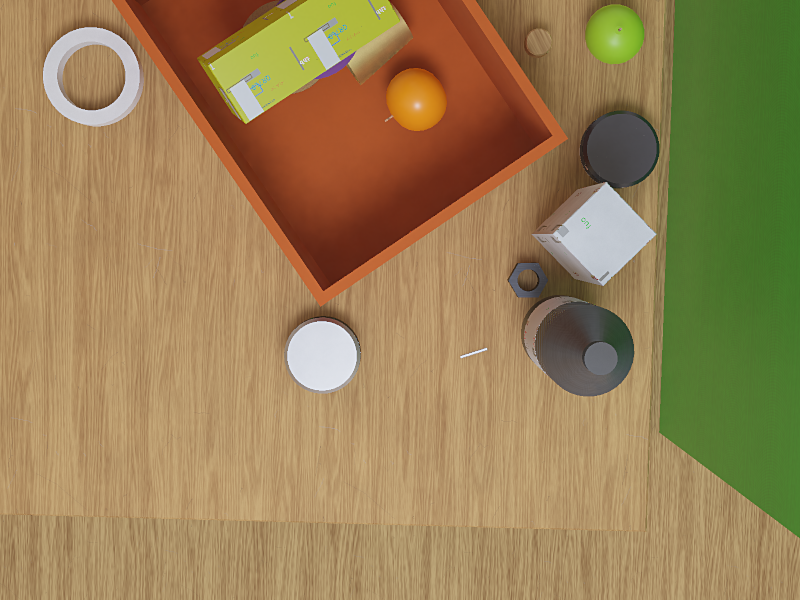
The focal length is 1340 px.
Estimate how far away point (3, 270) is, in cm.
152.0
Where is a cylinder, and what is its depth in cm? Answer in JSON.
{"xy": [538, 43], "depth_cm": 148.6}
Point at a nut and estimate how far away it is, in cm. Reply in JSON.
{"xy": [538, 286], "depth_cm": 150.2}
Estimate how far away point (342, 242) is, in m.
1.516
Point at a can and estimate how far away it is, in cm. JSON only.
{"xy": [322, 354], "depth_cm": 149.0}
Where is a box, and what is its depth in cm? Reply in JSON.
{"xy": [594, 234], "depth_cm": 130.9}
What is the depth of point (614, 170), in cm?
148.1
